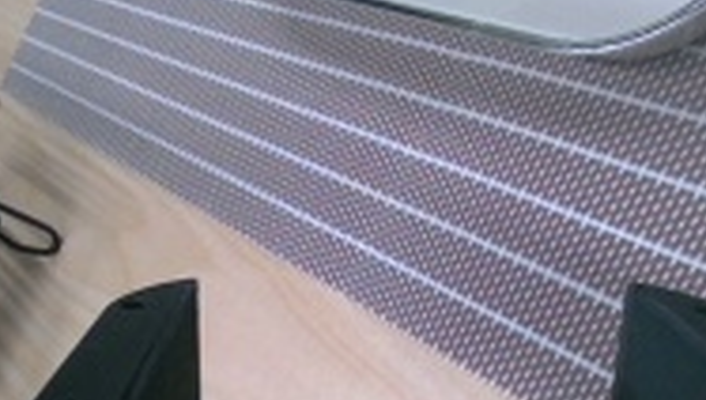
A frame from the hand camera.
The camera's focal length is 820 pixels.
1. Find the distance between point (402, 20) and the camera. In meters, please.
0.215 m
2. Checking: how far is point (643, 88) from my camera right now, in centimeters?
16.6 cm
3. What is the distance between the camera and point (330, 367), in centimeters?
19.3 cm
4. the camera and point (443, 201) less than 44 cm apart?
yes
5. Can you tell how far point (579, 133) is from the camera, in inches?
6.8 in
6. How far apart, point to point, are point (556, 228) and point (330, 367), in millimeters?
63 mm
